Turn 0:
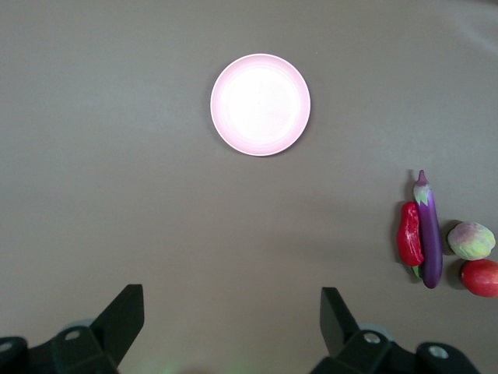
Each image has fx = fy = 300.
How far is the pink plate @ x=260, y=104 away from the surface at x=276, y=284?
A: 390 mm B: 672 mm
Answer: A
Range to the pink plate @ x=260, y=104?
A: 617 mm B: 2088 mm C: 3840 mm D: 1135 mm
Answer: A
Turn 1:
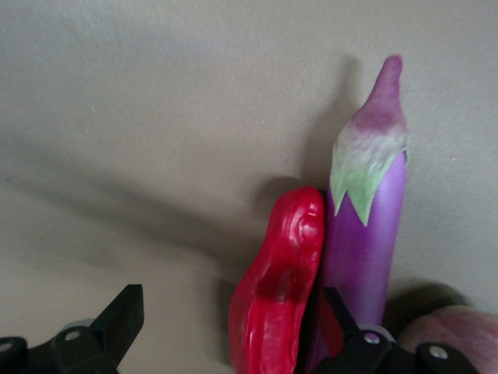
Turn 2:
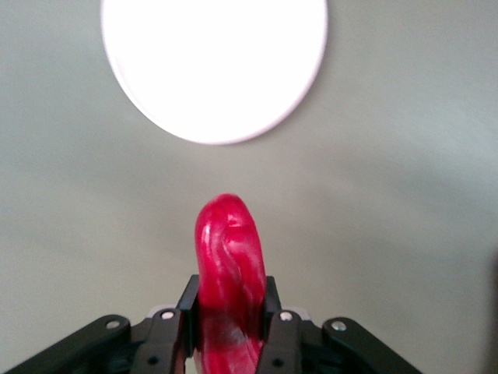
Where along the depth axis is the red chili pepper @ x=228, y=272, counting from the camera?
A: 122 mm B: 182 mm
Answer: A
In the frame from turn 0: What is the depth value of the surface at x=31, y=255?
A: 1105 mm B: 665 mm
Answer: B
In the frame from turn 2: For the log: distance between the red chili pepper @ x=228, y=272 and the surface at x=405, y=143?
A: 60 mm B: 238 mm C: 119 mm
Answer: B
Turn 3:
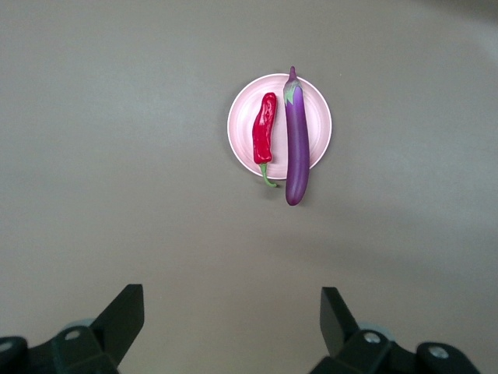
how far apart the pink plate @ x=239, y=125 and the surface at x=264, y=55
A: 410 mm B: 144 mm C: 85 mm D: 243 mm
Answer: B
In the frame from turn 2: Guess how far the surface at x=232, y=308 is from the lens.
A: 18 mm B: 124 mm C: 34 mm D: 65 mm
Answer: B
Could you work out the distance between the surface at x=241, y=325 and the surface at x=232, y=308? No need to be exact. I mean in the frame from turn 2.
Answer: 9 mm
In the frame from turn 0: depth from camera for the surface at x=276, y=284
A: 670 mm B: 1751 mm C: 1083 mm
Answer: A
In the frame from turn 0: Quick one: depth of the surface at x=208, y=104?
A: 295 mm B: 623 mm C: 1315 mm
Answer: B
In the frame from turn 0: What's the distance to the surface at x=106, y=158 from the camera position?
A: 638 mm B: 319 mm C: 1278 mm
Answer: A
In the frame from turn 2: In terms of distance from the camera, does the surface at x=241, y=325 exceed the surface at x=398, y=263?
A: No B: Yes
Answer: A
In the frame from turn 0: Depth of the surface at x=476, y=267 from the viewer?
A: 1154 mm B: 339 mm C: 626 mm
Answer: C
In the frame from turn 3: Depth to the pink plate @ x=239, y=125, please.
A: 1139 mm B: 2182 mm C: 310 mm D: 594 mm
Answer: D
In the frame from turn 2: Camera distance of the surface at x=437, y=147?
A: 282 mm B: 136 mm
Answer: A
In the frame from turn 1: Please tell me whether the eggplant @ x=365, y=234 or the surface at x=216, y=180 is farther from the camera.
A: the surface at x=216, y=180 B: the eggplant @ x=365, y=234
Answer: A
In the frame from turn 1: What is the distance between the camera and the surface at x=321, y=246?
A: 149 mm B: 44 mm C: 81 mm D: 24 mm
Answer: A
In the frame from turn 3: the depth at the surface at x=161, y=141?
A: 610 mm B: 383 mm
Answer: A
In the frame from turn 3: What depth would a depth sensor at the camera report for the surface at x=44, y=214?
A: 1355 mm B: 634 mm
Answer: B
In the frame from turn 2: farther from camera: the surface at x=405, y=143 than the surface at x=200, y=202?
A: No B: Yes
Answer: A
